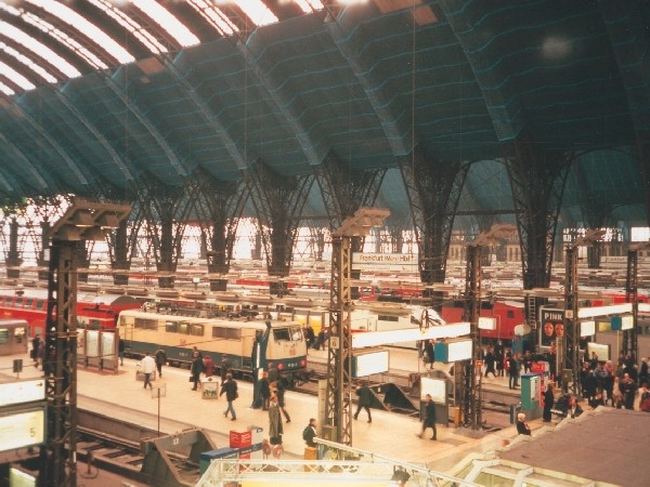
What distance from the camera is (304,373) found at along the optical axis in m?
26.0

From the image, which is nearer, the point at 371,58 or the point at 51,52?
the point at 371,58

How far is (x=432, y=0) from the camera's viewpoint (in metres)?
25.0

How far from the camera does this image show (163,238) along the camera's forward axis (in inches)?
1841

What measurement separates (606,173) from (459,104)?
69.8ft

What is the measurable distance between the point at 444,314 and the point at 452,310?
0.48 meters

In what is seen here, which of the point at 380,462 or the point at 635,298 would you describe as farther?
the point at 635,298

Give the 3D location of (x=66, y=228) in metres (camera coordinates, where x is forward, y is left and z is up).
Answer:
(12.16, 4.71, 0.27)

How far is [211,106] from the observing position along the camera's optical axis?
35.8 m

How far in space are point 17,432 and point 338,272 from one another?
7326mm

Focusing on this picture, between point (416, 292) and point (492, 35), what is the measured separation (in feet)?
55.5

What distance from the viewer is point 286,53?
101 ft

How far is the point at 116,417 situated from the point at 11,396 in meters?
7.57

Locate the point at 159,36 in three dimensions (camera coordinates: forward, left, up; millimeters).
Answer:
(33344, 8257, 10369)

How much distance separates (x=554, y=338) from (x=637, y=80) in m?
9.41

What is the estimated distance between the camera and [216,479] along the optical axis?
26.1ft

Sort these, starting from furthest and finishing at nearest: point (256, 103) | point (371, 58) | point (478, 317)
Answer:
point (256, 103) > point (371, 58) > point (478, 317)

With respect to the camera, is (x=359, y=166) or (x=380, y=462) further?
(x=359, y=166)

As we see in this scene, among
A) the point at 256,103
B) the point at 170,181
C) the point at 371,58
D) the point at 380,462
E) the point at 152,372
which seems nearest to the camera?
the point at 380,462

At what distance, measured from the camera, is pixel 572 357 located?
71.5 ft

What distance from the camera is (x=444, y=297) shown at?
33.4 metres

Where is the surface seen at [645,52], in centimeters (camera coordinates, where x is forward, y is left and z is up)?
(2225, -1068, 638)

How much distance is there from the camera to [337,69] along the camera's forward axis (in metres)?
30.2
